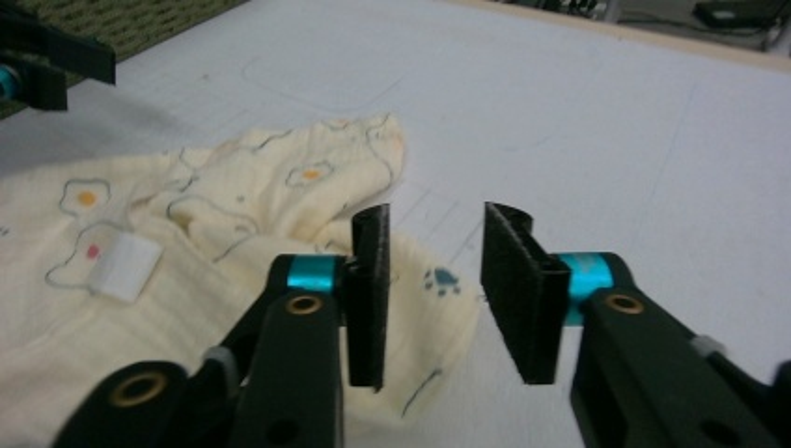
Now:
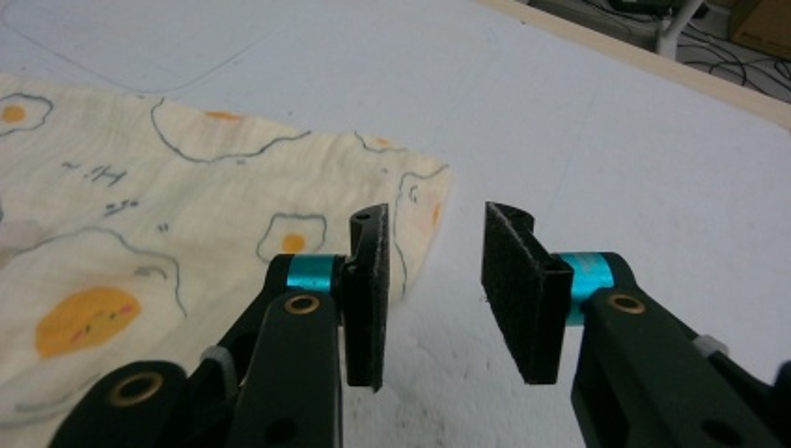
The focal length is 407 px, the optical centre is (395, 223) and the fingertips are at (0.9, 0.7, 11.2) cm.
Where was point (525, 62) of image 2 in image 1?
[624, 68]
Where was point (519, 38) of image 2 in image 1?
[617, 50]
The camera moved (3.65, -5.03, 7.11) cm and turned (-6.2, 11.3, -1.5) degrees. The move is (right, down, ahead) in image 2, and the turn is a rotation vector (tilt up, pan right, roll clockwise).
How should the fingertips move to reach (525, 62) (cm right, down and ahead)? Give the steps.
Match in image 1: (624, 68)
Lens distortion: small
Corrected for the turn = (624, 68) rotated by (6.2, -11.3, 1.5) degrees = (540, 36)
Shift in y = 36 - 62 = -26 px
Pixels from centre = 36 - 223 = -187 px
Depth = (focal length * move down - pixels from centre * move ahead) / shift = (407 * (-5.03) - (-187) * 7.11) / (-26) = (-2047.21 - (-1329.57)) / (-26) = -717.64 / (-26) = 27.6 cm
Right of the camera = (x - centre x) * depth / focal length = (525 - 395) * 27.6 / 407 = 8.8 cm
Down from the camera = (y - centre y) * depth / focal length = (62 - 223) * 27.6 / 407 = -10.9 cm
Offset = (right, down, depth) - fingertips = (8.8, -10.9, 27.6) - (0.9, 0.7, 11.2) = (7.9, -11.6, 16.4) cm
Is that point where the fingertips would close? no
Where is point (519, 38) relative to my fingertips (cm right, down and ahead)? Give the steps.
Match in image 1: (617, 50)
Lens distortion: small
Corrected for the turn = (617, 50) rotated by (6.2, -11.3, 1.5) degrees = (535, 18)
Shift in y = 18 - 38 = -20 px
Pixels from centre = 18 - 223 = -205 px
Depth = (focal length * move down - pixels from centre * move ahead) / shift = (407 * (-5.03) - (-205) * 7.11) / (-20) = (-2047.21 - (-1457.55)) / (-20) = -589.66 / (-20) = 29.5 cm
Right of the camera = (x - centre x) * depth / focal length = (519 - 395) * 29.5 / 407 = 9.0 cm
Down from the camera = (y - centre y) * depth / focal length = (38 - 223) * 29.5 / 407 = -13.4 cm
Offset = (right, down, depth) - fingertips = (9.0, -13.4, 29.5) - (0.9, 0.7, 11.2) = (8.1, -14.1, 18.3) cm
Is that point where the fingertips would close? no
